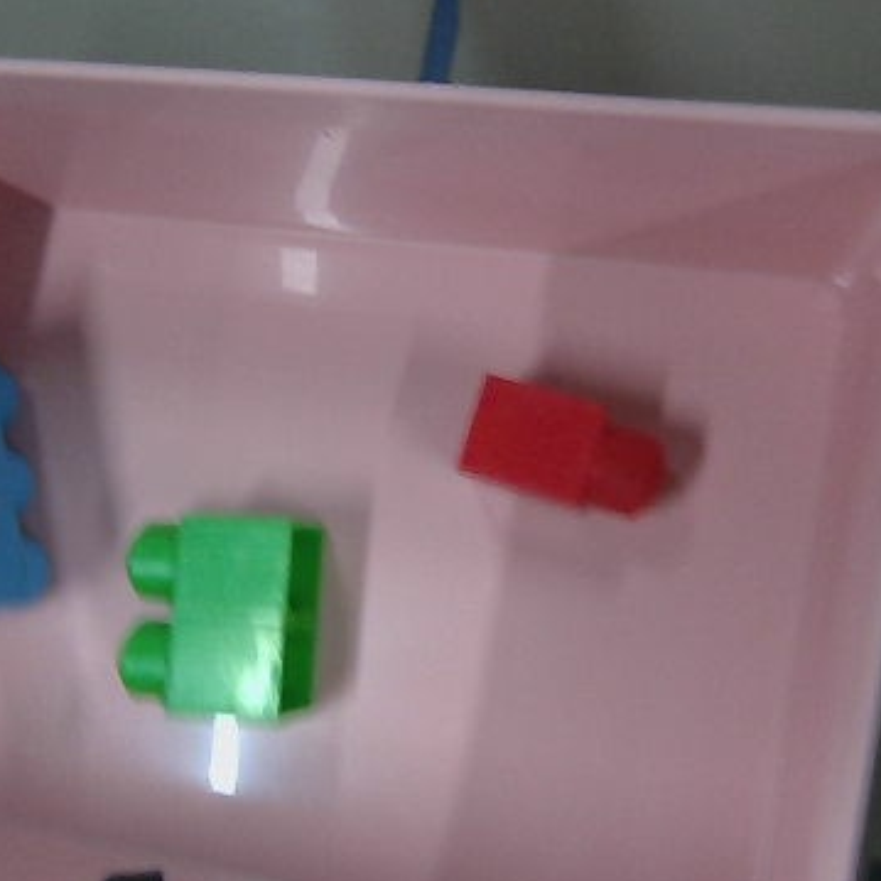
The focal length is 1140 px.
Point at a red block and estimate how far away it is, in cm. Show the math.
Position in the image: (548, 445)
Opposite edges: (474, 420), (667, 480)
Size in pixels = sqrt((667 - 474)**2 + (480 - 420)**2) = 202 px
Physical size ~ 6.3 cm
Distance = focal length * physical size / size in pixels = 1140 * 6.3 / 202 = 35.6 cm
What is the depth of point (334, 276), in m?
0.38
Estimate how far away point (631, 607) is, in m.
0.35
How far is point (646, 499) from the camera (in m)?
0.35
